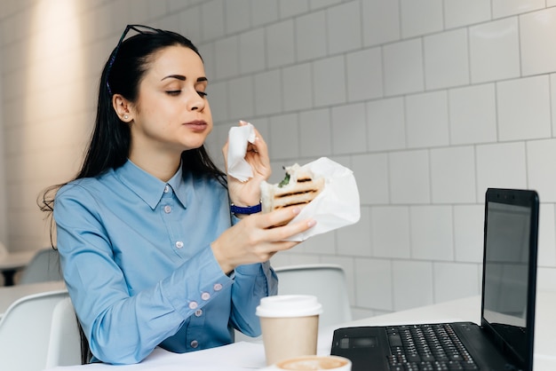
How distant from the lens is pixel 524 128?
1926 millimetres

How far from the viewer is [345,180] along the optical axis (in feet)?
3.53

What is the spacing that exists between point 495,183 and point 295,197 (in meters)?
1.08

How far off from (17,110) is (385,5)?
10.2 feet

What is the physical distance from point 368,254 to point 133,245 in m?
1.08

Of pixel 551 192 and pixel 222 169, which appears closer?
pixel 551 192

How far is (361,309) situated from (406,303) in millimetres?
208

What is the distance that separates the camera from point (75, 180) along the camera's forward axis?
1590 millimetres

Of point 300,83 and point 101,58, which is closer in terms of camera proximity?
point 300,83

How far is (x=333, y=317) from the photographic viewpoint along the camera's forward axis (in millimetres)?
2002

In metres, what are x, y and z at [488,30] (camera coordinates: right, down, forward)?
(0.57, -0.42, 2.00)

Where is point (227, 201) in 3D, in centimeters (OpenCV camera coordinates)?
(-12, 4, 171)

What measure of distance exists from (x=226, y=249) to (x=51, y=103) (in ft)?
11.0

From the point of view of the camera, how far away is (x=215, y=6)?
2.99m

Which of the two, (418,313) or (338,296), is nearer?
(418,313)

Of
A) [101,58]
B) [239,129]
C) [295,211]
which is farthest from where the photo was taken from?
[101,58]

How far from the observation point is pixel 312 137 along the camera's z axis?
2.59m

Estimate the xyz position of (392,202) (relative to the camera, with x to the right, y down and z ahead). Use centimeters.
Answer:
(36, 5, 231)

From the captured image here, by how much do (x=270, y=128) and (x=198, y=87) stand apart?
1167 millimetres

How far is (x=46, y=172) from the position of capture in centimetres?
434

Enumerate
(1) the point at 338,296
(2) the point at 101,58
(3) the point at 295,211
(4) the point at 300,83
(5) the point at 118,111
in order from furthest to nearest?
(2) the point at 101,58 → (4) the point at 300,83 → (1) the point at 338,296 → (5) the point at 118,111 → (3) the point at 295,211

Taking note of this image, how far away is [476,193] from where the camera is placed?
2.06 meters

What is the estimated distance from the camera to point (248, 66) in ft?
9.34
